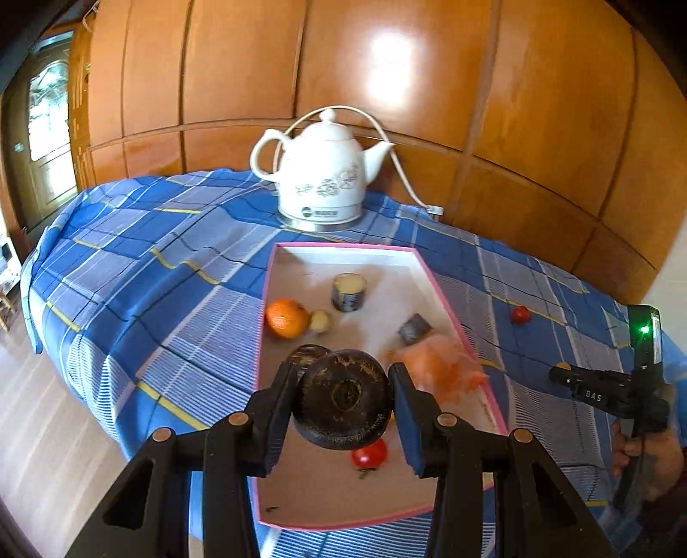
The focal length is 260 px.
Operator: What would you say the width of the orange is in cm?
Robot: 4
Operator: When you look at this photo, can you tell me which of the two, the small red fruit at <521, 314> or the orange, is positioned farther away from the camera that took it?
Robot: small red fruit
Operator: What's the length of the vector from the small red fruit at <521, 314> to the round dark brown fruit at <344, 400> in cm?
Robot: 33
